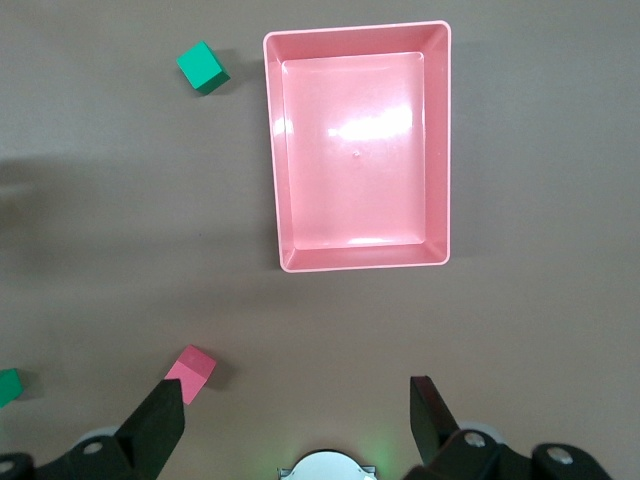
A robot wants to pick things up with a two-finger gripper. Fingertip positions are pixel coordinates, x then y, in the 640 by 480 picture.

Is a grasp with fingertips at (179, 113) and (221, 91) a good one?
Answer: No

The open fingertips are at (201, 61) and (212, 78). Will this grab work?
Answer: No

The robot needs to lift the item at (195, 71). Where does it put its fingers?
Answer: [[187, 83], [225, 56]]

